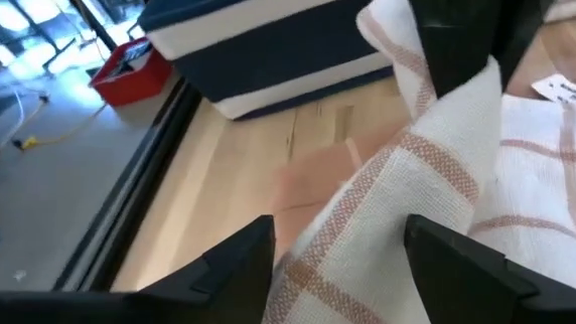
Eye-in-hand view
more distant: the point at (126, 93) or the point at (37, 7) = the point at (37, 7)
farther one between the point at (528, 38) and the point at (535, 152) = the point at (535, 152)
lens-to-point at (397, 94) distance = 12.3 in
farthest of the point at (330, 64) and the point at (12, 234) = the point at (12, 234)
